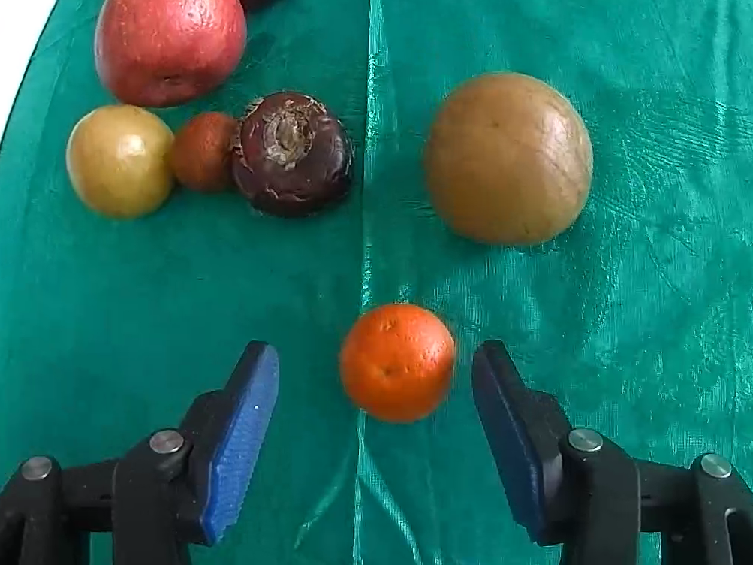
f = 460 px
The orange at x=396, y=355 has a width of 3.1 cm.
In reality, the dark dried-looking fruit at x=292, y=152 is 4.0 cm wide.
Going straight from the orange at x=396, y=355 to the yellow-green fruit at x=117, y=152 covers 12.7 cm.
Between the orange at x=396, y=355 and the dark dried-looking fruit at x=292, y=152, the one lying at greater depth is the dark dried-looking fruit.
